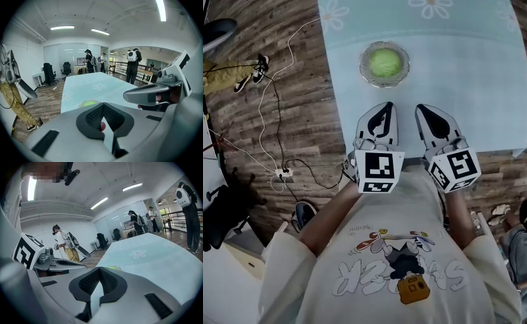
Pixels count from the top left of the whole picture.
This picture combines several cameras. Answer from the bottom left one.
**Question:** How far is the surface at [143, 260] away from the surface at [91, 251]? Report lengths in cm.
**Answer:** About 335.4 cm.

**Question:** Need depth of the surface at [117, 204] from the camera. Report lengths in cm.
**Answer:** About 290.0 cm.

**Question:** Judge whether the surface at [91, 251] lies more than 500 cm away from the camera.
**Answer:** Nope.

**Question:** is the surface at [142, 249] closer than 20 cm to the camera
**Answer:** Nope.

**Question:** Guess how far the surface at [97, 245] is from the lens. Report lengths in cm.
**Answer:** About 352.9 cm.

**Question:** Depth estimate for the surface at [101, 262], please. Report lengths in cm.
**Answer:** About 48.6 cm.

